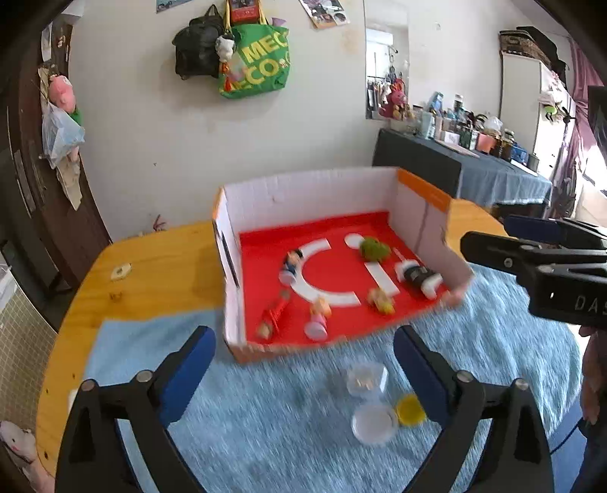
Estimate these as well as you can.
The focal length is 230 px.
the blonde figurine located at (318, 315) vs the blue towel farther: The blonde figurine.
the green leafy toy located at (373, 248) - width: 4.5 centimeters.
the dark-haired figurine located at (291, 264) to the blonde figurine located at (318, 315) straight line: 9.7 centimeters.
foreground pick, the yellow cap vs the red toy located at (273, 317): The yellow cap.
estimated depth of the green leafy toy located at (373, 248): 32.7 centimeters.
